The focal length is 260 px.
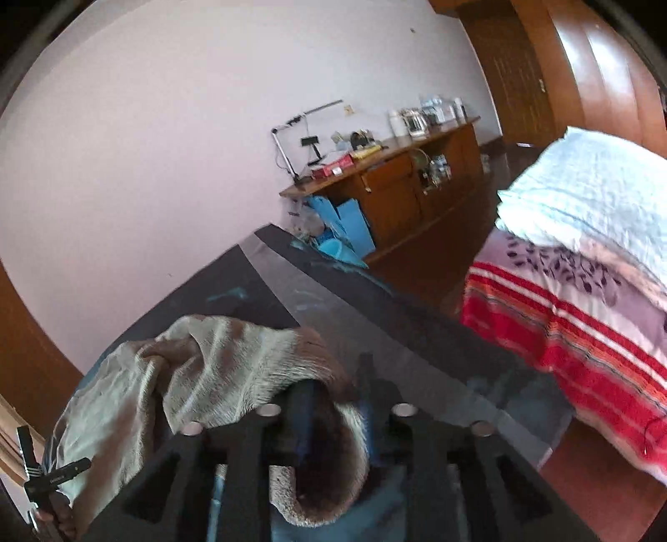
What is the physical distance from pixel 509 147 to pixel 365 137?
230.7 cm

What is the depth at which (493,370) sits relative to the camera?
13.2 centimetres

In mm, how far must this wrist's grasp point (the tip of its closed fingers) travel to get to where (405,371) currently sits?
59

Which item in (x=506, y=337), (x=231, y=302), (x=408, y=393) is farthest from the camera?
(x=506, y=337)

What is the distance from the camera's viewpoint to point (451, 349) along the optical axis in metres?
0.161

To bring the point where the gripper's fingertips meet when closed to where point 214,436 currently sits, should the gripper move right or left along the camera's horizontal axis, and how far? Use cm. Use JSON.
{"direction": "left", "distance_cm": 4.3}

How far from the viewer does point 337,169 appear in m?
1.415

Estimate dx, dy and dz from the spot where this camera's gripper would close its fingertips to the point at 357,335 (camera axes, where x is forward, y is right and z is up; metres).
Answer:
(0.083, 0.014, -0.001)

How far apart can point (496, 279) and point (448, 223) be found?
4.184ft

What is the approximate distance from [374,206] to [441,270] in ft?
1.807

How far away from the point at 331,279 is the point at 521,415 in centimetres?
24.3

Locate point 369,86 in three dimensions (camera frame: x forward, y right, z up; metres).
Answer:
(1.650, 0.246, 1.725)

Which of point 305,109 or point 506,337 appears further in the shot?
point 305,109

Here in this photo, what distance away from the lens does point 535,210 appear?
1.528 ft

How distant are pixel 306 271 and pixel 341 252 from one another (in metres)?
1.139

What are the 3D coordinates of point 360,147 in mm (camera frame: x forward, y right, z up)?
(1673, 150, 1050)

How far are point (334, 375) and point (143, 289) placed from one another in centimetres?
184.7

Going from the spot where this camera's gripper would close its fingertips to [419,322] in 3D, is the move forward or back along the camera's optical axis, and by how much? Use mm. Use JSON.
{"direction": "forward", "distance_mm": 65}

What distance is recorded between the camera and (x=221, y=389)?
19.5 centimetres

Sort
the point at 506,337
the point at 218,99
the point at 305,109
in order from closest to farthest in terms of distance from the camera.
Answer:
1. the point at 506,337
2. the point at 218,99
3. the point at 305,109

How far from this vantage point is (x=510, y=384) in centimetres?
11.8

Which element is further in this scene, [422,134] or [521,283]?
[422,134]

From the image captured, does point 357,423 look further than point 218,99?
No

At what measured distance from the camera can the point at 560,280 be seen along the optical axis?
1.298 ft

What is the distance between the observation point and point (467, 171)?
1.829m

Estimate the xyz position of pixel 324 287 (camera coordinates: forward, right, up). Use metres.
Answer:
(0.296, -0.018, 0.004)

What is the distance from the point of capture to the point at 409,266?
146.4cm
